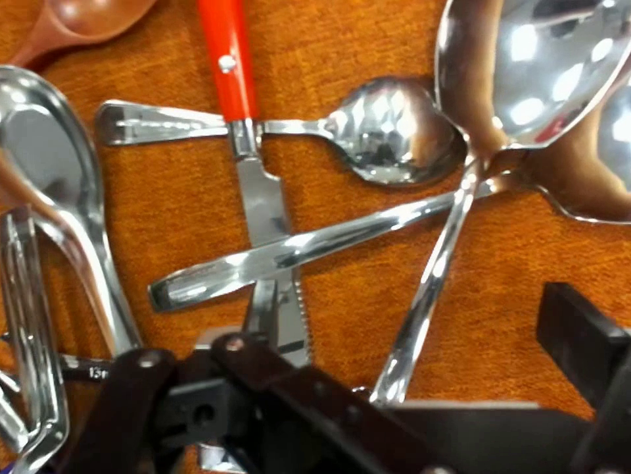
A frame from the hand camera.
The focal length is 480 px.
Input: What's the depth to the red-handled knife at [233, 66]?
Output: Approximately 6.6 inches.
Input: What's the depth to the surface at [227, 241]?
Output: Approximately 7.5 inches.
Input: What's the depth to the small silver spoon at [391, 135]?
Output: Approximately 6.8 inches.
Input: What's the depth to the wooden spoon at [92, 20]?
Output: Approximately 7.1 inches.
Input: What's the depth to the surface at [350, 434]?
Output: Approximately 3.1 inches.
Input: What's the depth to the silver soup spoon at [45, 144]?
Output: Approximately 7.1 inches.
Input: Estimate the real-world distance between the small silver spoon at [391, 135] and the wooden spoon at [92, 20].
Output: Approximately 4.6 inches.
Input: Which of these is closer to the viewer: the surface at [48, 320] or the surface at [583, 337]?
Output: The surface at [583, 337].
